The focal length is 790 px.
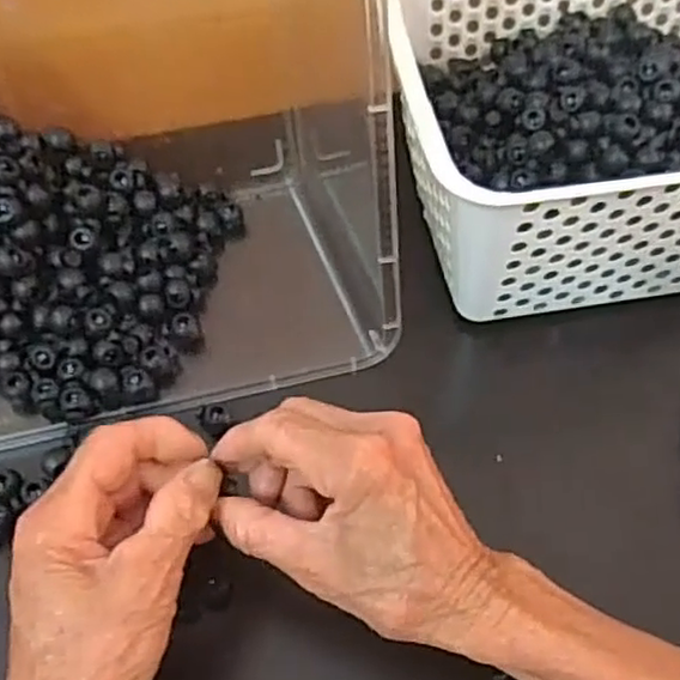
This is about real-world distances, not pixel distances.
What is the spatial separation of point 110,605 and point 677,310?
34.3 centimetres

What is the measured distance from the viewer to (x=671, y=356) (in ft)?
1.392

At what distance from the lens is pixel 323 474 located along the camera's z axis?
29.3 cm

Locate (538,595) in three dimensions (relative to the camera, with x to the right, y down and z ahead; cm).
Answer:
(7.9, 10.3, 30.1)

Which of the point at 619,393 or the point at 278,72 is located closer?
the point at 619,393

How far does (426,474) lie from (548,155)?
21.4 centimetres

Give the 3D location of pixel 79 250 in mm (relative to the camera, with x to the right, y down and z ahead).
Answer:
(-135, -43, 444)

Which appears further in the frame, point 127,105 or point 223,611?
point 127,105

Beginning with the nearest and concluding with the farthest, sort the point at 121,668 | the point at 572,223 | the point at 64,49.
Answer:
the point at 121,668 < the point at 572,223 < the point at 64,49

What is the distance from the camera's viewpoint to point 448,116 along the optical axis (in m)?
0.480

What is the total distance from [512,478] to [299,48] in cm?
28.1

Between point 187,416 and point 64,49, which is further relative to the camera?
point 64,49

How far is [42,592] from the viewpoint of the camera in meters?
0.284

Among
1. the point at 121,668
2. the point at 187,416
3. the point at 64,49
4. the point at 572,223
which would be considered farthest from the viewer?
the point at 64,49

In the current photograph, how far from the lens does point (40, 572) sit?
287 mm

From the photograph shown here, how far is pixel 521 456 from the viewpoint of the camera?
0.409m

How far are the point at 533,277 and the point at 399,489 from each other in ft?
0.560

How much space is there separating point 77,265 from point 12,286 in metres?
0.033

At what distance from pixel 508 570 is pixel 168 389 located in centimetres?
21.9

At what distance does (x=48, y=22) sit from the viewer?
475 mm

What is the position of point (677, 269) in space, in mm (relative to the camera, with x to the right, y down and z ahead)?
(186, -37, 428)

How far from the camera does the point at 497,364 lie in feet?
1.471

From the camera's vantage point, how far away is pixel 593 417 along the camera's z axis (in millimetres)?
416
